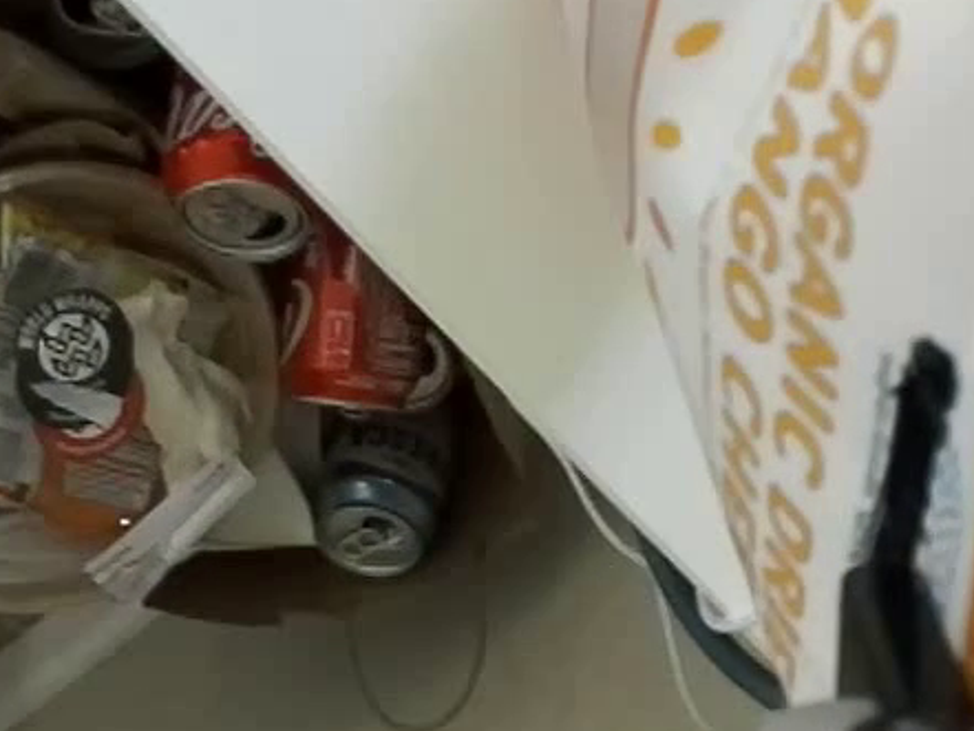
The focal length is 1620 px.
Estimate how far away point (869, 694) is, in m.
0.145
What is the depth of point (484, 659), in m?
0.821
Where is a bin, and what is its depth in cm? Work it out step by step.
Pixel: (248, 330)
Edge pixels: (11, 169), (74, 610)
Apparent size = √((74 - 11)² + (610 - 169)²) = 445 px
Actual size ≈ 20.1 cm
Distance = focal length × actual size / apparent size = 1620 × 20.1 / 445 = 73.2 cm
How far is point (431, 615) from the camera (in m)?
0.866
